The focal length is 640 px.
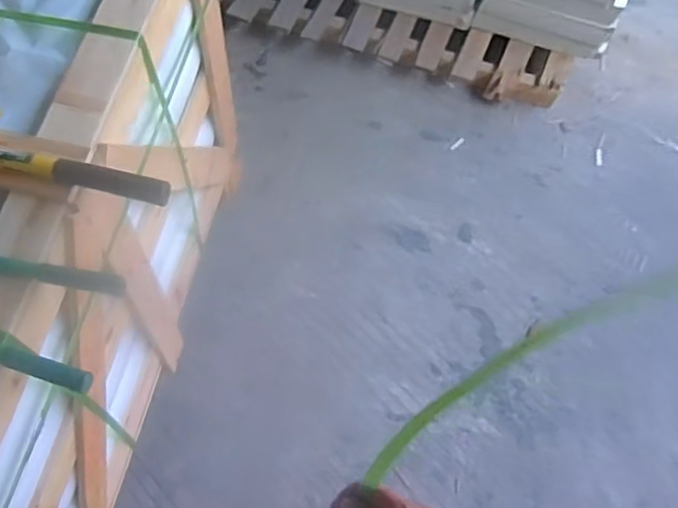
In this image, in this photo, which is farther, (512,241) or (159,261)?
(512,241)

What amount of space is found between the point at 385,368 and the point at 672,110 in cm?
113.8

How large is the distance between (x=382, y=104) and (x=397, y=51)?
15.3 centimetres

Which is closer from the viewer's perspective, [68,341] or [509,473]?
[68,341]

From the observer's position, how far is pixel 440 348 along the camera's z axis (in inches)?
61.62

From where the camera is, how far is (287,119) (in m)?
1.923

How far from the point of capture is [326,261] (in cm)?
165.4

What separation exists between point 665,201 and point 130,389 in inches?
56.86

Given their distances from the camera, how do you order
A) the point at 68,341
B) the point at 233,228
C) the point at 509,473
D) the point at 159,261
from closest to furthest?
the point at 68,341 < the point at 159,261 < the point at 509,473 < the point at 233,228

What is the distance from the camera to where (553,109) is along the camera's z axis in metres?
1.957

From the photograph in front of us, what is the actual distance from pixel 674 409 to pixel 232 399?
980 millimetres

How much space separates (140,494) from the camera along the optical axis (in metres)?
1.380

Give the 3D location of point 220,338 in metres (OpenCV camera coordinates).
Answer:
(-0.294, 0.208, 1.535)

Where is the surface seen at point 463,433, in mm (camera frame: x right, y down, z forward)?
(257, 395, 1471)

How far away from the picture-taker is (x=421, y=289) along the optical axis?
1.637 meters

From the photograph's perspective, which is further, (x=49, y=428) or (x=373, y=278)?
(x=373, y=278)

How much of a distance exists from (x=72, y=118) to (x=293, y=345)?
0.845m

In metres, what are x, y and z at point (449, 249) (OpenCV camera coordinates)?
(0.251, -0.004, 1.676)

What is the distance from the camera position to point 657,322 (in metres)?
1.713

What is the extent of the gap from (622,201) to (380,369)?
795mm

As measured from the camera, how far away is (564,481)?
4.904ft

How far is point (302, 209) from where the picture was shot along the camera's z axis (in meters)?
1.741

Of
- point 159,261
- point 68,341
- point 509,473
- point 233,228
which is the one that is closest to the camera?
point 68,341
